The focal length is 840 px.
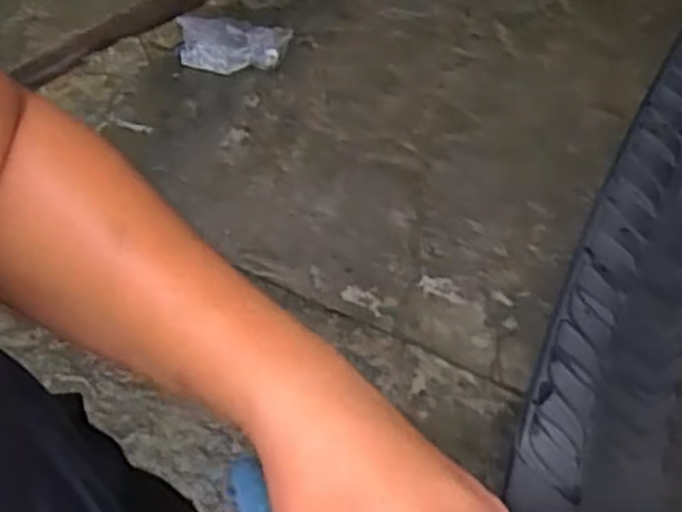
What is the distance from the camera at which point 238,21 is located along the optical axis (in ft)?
5.864

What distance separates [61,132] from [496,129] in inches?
57.97

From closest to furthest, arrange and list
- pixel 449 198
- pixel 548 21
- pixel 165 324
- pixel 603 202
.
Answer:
pixel 165 324
pixel 603 202
pixel 449 198
pixel 548 21

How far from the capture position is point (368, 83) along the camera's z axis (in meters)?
1.827

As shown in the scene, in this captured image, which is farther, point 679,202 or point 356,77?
point 356,77

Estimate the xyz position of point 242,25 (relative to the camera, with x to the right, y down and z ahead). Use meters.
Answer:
(-0.214, -0.499, 1.789)

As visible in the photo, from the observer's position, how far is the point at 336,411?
1.058ft

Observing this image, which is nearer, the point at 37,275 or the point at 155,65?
the point at 37,275

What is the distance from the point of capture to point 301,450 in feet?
1.034

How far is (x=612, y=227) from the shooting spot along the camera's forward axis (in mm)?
1087

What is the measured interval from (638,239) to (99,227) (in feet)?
2.740

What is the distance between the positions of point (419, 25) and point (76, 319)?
5.220 ft

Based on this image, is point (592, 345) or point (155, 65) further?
point (155, 65)

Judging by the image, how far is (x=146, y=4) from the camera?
6.044 feet

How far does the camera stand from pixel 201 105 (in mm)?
1743

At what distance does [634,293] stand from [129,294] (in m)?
0.772

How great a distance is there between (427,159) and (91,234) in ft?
4.515

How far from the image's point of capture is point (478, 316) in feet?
5.175

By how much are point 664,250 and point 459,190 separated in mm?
703

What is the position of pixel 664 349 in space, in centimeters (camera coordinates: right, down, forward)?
(35.1, 10.0, 92.1)

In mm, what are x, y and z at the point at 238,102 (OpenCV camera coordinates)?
(-218, -326, 1759)

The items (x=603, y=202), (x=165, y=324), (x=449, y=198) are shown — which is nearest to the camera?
(x=165, y=324)

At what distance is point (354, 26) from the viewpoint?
6.176 ft
